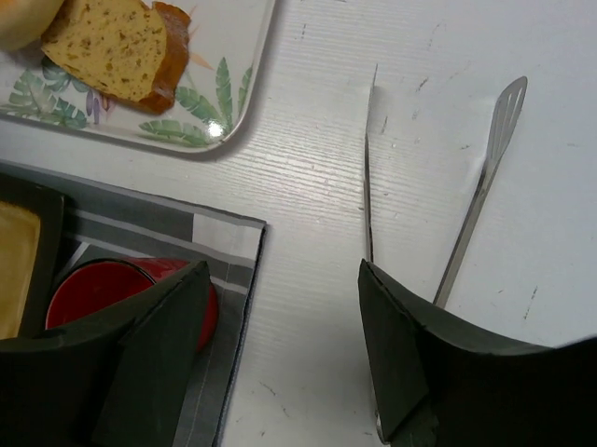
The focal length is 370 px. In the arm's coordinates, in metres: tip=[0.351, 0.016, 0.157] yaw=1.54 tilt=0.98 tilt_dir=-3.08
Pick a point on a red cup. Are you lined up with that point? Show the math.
Red cup: at (106, 281)
Where the gripper would land if lowered vertically: (314, 265)
Gap right in the picture ≈ -0.136 m
Gap up in the picture ≈ -0.011 m
Picture right, in the arm's axes = (cos(yaw), sin(yaw)) = (cos(1.54), sin(1.54)) = (0.031, 1.000)
Picture up, in the arm's axes = (-sin(yaw), cos(yaw)) = (-1.000, 0.031)
Move = gap right × picture right + gap up × picture up = -0.136 × (0.031, 1.000) + (-0.011) × (-1.000, 0.031) = (0.007, -0.136) m
Goal = tip + move = (0.351, 0.016) + (0.007, -0.136) = (0.358, -0.120) m
Distance to move = √(0.007² + (-0.136)²) = 0.136 m
Lined up (within 0.02 m)? 0.136 ≥ 0.02, so no
